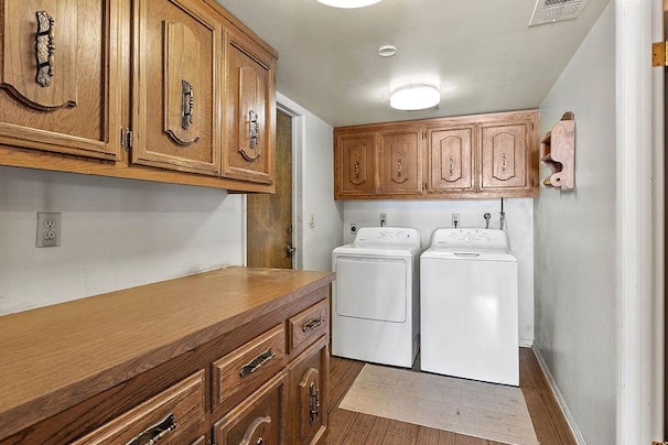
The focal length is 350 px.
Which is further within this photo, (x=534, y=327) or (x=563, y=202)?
(x=534, y=327)

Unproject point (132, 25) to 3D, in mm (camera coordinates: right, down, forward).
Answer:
(-644, -629, 1117)

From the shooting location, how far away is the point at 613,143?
1431 mm

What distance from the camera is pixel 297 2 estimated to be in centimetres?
149

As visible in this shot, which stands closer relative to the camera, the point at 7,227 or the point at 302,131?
the point at 7,227

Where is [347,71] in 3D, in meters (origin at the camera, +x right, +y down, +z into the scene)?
(0.08, -0.94, 2.19)

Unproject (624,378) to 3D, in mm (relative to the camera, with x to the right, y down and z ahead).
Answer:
(1097, 590, 1330)

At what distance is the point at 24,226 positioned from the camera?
1099 millimetres

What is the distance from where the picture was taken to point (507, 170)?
10.1 feet

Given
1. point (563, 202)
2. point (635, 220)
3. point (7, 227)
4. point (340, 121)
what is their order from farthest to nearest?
point (340, 121), point (563, 202), point (635, 220), point (7, 227)

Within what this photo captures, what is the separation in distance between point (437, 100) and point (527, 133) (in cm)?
111

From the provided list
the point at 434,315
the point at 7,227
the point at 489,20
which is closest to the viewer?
the point at 7,227

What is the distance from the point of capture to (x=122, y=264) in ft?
4.63

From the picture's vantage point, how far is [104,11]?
103 cm

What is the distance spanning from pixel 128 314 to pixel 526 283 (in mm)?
3338

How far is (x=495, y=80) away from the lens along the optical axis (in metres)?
2.37

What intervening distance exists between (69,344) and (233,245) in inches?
50.6

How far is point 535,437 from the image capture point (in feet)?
6.42

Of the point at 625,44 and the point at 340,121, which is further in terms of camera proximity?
the point at 340,121

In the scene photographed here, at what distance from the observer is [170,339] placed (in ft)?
2.82

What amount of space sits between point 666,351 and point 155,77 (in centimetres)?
206

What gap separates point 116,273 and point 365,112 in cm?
238

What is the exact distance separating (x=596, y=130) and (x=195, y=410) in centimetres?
196
